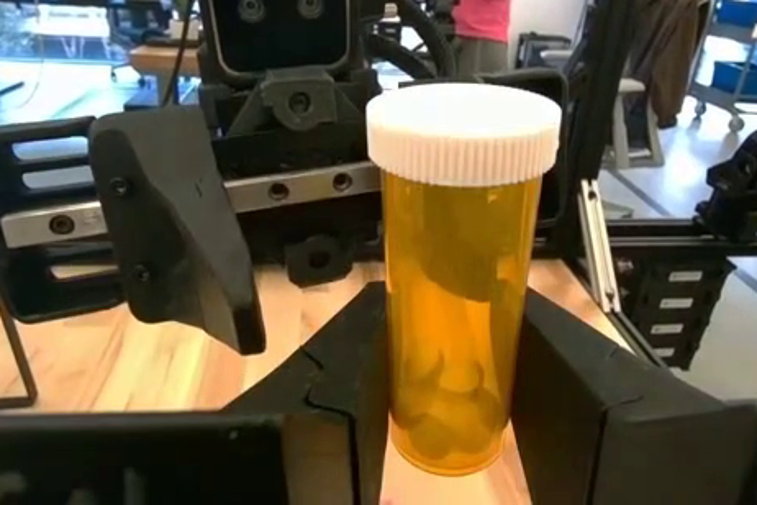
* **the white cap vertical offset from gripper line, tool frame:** 4.2 cm up
